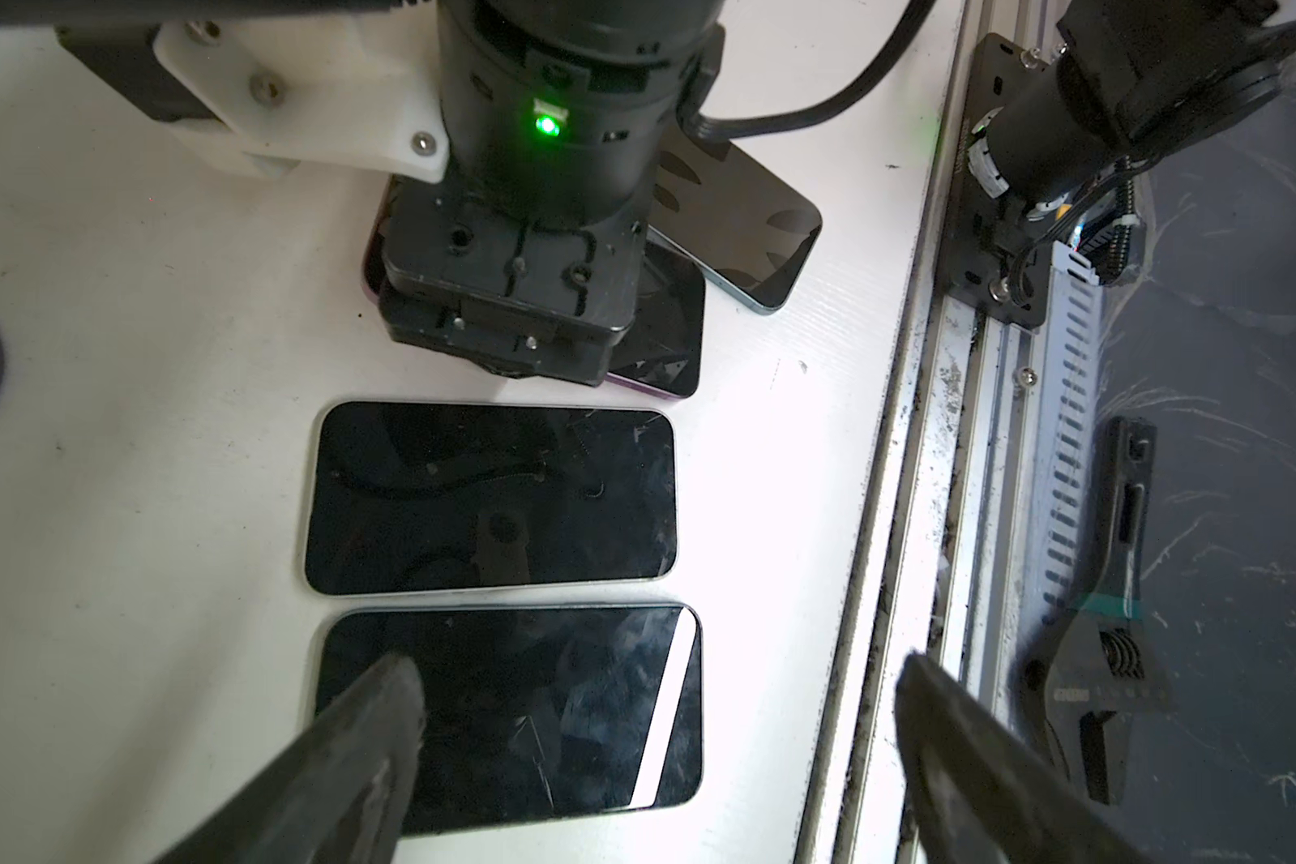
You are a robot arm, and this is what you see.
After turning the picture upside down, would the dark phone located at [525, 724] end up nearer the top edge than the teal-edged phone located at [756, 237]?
yes
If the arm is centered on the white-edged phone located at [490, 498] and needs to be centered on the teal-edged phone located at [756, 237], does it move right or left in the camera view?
right
